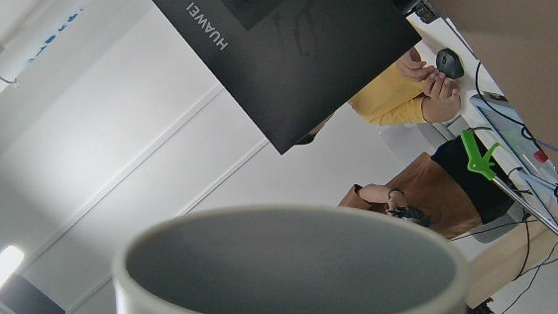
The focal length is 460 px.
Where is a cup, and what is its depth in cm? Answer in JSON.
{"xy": [257, 296], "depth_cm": 15.1}
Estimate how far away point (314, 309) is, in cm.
14.9
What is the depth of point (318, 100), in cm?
80.6
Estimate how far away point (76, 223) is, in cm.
287.0
